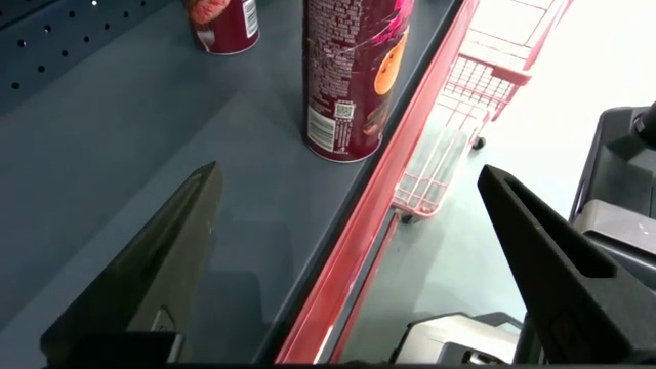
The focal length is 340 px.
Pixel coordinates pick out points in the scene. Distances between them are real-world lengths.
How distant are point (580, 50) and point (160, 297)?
2345mm

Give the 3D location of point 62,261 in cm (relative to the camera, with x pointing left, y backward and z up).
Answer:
(16.7, -21.0, -4.4)

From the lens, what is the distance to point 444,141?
146.7 centimetres

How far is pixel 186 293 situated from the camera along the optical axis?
90 mm

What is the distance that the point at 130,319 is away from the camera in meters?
0.066

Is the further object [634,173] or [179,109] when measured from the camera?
[634,173]

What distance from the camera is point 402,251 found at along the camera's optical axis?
1186 mm

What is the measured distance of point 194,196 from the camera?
10.2 centimetres

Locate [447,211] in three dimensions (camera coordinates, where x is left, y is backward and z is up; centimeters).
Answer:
(-46.3, -129.2, -7.7)

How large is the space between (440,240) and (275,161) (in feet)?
3.558

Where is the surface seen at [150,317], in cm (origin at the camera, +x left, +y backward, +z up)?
(3.8, -7.2, -2.7)

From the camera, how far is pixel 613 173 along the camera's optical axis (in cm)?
43.3

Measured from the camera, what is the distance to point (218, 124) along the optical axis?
27.7 centimetres

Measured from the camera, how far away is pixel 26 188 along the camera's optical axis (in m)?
0.238

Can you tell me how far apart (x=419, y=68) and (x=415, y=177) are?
1044mm

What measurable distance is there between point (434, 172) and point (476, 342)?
2.273 ft

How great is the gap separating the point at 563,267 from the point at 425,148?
55.64 inches

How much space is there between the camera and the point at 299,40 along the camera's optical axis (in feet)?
1.133

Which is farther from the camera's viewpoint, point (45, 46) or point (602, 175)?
point (602, 175)

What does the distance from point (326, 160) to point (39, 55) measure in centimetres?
25.4

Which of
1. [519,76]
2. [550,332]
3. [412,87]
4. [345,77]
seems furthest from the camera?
[519,76]

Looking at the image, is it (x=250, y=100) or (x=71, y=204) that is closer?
(x=71, y=204)

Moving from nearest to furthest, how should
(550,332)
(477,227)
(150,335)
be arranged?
(150,335), (550,332), (477,227)
